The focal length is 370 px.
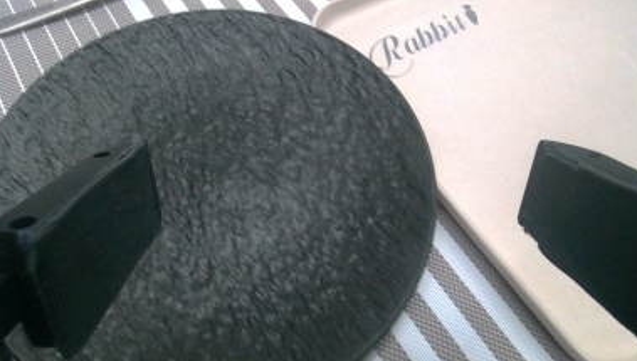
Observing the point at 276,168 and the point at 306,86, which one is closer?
the point at 276,168

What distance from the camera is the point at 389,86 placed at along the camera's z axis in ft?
0.66

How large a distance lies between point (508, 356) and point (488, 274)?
1.48 inches

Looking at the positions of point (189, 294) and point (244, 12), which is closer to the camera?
point (189, 294)

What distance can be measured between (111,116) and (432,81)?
0.19 meters

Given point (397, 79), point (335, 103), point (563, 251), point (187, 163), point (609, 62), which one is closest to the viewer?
point (563, 251)

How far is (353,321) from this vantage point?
0.14 m

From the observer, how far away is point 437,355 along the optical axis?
16.2cm

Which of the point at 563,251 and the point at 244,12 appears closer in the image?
the point at 563,251

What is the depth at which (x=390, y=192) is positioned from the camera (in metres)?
0.17

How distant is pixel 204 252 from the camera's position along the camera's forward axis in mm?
159

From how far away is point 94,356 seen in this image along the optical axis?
0.13 meters

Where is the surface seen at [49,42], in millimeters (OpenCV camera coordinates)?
(-165, -85, 223)

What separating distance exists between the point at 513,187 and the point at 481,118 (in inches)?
1.84

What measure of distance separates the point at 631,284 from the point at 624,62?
0.27 metres

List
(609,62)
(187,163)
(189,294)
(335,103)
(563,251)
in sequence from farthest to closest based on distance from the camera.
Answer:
(609,62), (335,103), (187,163), (189,294), (563,251)

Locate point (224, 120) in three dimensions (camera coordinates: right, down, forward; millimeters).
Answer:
(-49, -32, 191)

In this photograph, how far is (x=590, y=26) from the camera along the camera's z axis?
0.27 meters

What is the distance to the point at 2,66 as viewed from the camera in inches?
8.34

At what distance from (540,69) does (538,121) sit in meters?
0.04

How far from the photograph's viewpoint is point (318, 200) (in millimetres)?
174

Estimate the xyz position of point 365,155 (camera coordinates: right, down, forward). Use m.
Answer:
(0.024, -0.013, 0.185)

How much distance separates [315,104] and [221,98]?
0.166ft
